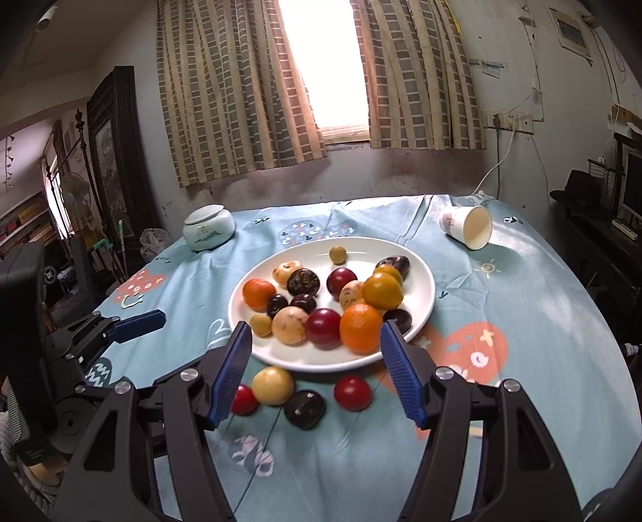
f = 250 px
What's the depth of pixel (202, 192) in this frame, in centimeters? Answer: 130.8 centimeters
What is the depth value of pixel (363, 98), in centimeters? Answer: 86.3 centimeters
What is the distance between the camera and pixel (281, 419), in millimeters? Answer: 187 millimeters
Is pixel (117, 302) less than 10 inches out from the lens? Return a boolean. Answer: False
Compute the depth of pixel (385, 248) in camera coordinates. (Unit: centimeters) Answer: 36.3 centimeters
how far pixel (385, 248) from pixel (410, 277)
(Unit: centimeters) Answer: 7.1 centimeters
